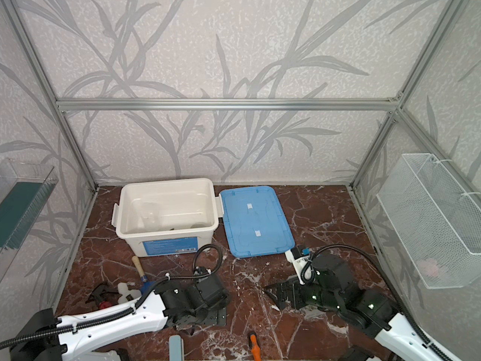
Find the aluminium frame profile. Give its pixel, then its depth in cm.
(66, 104), 95.7 cm
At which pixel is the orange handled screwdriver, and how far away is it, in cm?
(254, 341), 79.3 cm
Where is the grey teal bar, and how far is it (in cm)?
(177, 343), 76.1 cm
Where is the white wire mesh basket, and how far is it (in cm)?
(456, 246), 62.4 cm
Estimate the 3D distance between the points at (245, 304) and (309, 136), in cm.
69.3
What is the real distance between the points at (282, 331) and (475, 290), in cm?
50.8
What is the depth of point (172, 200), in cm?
105.6
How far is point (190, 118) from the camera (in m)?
1.03
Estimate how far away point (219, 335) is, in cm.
83.5
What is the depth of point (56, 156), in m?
1.00
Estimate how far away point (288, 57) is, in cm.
87.3
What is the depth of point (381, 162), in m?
1.11
